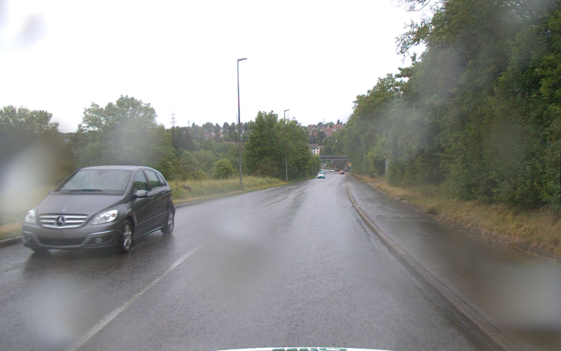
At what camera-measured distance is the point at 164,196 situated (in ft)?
35.6

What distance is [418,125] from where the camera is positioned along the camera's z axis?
2325cm

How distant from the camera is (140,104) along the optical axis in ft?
203

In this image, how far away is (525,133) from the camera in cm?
1042

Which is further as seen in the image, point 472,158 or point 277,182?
point 277,182

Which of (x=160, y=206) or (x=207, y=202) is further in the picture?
(x=207, y=202)

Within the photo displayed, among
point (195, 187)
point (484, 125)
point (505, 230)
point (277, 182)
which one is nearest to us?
point (505, 230)

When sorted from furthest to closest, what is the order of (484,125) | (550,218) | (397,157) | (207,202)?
1. (397,157)
2. (207,202)
3. (484,125)
4. (550,218)

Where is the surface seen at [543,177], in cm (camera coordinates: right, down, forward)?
(518, 10, 946)

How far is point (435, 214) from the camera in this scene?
16.1 metres

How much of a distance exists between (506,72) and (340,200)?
14.5 metres

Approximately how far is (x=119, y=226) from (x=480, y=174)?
9.48 meters

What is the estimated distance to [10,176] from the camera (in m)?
37.5

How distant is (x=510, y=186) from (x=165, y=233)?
7.93 m

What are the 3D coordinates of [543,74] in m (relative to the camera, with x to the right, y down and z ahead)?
(5.13, -1.86, 9.36)

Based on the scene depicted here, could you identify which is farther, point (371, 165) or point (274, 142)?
point (274, 142)

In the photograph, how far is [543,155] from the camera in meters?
9.50

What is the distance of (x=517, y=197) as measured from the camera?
10.4 m

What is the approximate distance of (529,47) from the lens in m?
9.78

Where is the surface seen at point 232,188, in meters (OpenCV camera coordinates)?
(-3.92, 1.10, 35.04)

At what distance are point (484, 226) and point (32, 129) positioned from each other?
193ft

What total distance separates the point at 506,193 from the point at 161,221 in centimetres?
762

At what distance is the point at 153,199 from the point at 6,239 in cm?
292
